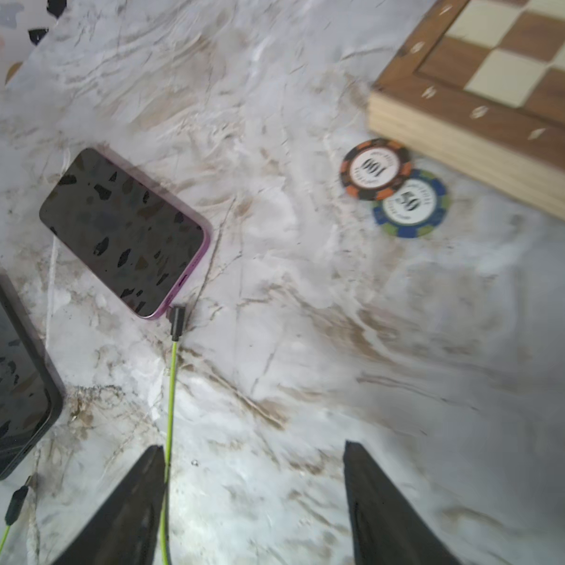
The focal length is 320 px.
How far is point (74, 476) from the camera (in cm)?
19.8
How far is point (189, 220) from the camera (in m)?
0.213
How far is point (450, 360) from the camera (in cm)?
15.6
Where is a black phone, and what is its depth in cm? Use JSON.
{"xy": [5, 393], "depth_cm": 22.2}
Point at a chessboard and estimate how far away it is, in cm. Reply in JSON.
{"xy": [558, 97], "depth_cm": 14.5}
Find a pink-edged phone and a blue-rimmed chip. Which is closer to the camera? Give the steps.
Pink-edged phone: at (140, 240), depth: about 22.2 cm
Blue-rimmed chip: at (410, 213), depth: about 17.8 cm
Comparison: 17.8 < 22.2
Closer to the camera: blue-rimmed chip
